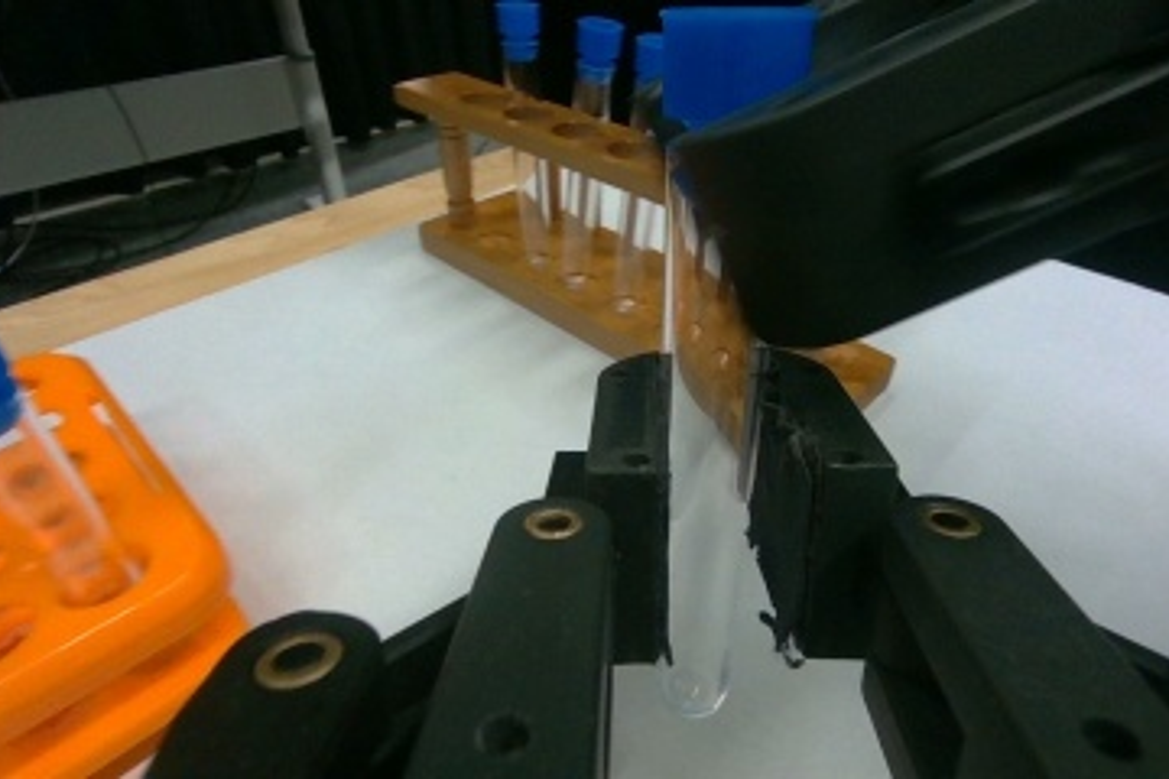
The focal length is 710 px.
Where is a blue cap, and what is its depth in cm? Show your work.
Pixel: (735, 56)
Opposite edges: (664, 68), (810, 68)
Apparent size = 810 - 664 = 146 px
Physical size: about 1.3 cm
Distance from the camera = focal length * physical size / apparent size = 710 * 1.3 / 146 = 6.3 cm
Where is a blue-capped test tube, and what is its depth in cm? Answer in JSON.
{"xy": [599, 30], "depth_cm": 25.8}
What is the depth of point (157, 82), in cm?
136.7
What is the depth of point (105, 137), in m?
1.356
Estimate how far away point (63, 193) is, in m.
1.697
